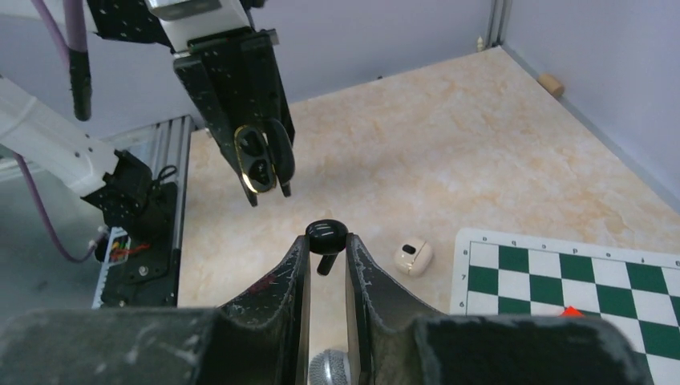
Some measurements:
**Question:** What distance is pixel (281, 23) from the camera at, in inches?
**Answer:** around 27.2 in

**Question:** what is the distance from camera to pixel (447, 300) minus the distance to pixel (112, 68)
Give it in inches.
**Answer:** around -9.4 in

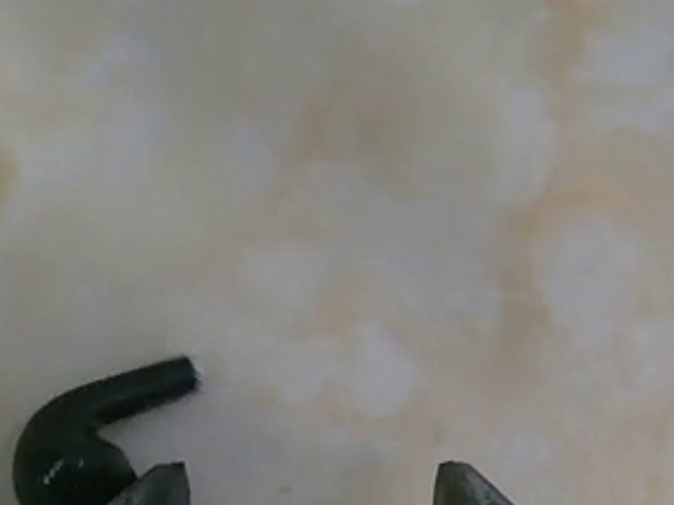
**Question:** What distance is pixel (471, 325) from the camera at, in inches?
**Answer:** around 7.1 in

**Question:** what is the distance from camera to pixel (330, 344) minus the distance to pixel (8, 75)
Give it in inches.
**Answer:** around 1.2 in

